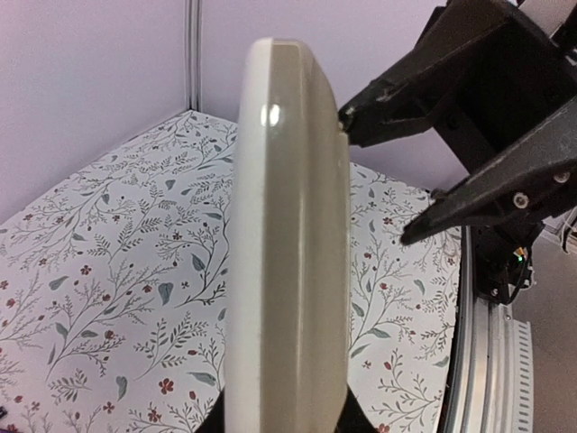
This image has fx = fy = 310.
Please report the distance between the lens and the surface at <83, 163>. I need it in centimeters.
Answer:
Estimated at 54.2 cm.
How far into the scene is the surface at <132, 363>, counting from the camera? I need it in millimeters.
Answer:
Estimated at 277 mm.
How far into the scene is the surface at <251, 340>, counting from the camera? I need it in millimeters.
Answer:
About 44 mm.
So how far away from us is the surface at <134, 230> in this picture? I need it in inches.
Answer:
It's about 16.7 in away.
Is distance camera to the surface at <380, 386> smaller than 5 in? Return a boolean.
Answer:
False
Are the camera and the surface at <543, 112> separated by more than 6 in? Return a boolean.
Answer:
False
